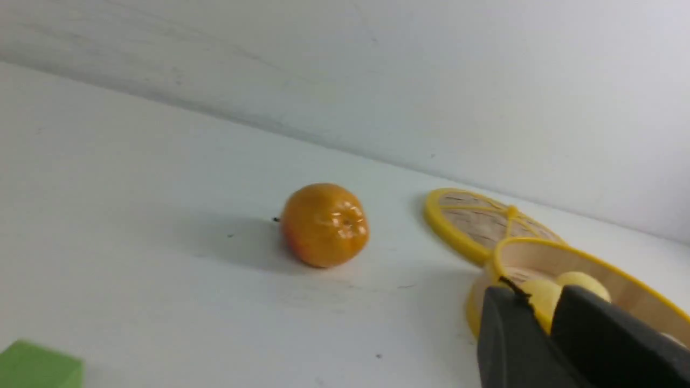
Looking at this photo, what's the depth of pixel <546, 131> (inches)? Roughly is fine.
Somewhere near 32 inches.

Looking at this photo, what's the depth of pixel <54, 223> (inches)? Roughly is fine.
Somewhere near 15 inches.

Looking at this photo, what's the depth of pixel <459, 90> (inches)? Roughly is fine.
Somewhere near 29 inches.

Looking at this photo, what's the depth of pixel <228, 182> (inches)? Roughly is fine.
Somewhere near 22 inches.

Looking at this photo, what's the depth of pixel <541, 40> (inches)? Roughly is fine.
Somewhere near 28 inches.

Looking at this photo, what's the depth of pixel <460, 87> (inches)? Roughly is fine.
Somewhere near 29 inches.

